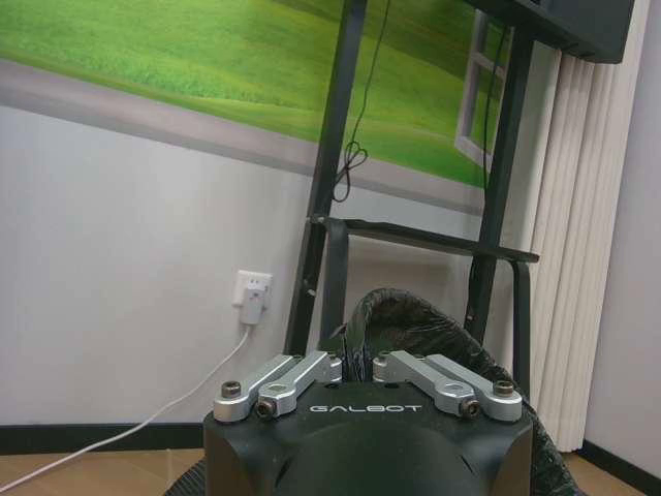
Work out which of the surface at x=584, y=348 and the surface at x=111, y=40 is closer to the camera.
the surface at x=111, y=40
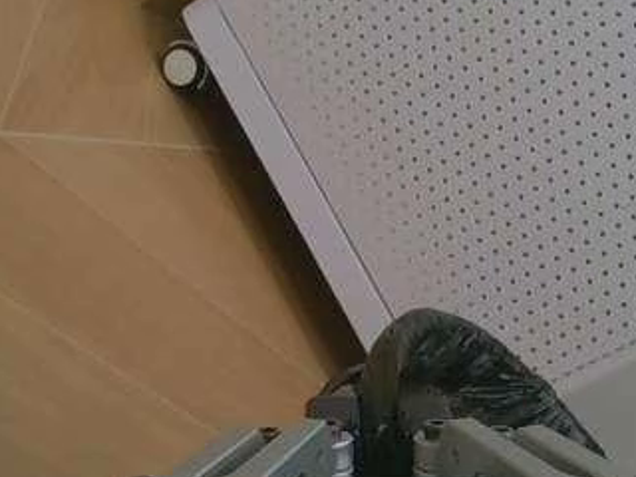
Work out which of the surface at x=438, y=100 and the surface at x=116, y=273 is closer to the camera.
the surface at x=116, y=273
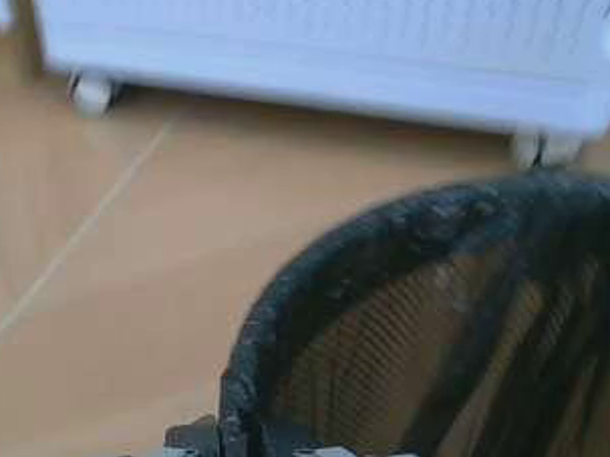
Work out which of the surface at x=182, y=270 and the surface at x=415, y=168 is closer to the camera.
the surface at x=182, y=270
